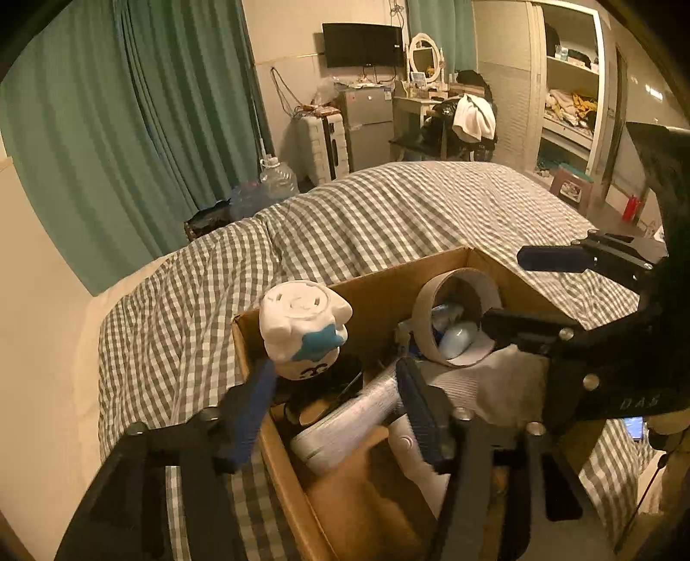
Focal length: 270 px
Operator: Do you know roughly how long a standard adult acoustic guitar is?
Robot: A standard adult acoustic guitar is about one metre long.
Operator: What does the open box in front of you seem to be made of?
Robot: Brown cardboard
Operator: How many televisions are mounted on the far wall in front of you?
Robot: There is one television on the wall.
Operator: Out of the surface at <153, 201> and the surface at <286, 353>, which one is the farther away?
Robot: the surface at <153, 201>
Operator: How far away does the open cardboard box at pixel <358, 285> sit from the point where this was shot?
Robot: 179 mm
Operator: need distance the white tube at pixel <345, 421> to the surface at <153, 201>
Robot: 1772 mm
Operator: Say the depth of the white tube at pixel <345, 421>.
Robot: 160 mm
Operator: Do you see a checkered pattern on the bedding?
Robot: Yes, the bedding has a checkered pattern.
